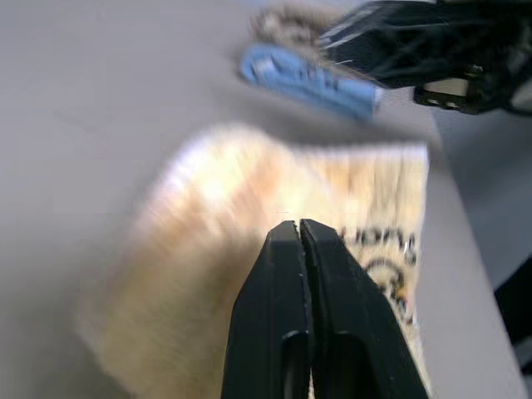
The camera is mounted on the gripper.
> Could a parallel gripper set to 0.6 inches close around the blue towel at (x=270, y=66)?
No.
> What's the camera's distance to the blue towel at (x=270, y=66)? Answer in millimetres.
348 millimetres.
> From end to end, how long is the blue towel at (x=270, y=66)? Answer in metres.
0.149 metres.
